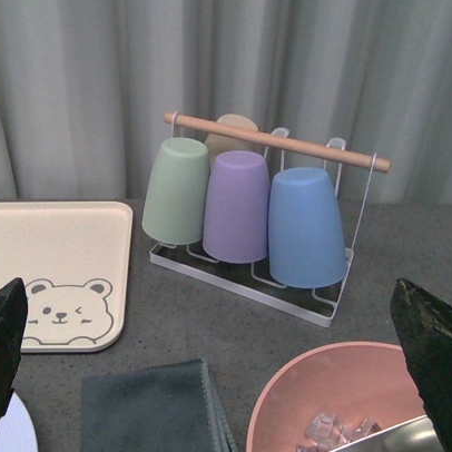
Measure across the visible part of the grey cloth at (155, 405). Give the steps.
Physical size ≈ 12.2 cm
Opposite edges: (81, 405), (222, 405)
Size in the image = 222 − 81 = 141 px
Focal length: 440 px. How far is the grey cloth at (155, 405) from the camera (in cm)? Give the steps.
Depth = focal length × physical size ÷ size in the image = 440 × 12.2 ÷ 141 = 38.1 cm
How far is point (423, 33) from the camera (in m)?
0.586
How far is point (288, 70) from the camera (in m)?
0.653
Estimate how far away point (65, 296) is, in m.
0.511
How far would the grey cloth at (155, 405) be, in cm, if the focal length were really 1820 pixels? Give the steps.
Depth = focal length × physical size ÷ size in the image = 1820 × 12.2 ÷ 141 = 157.5 cm
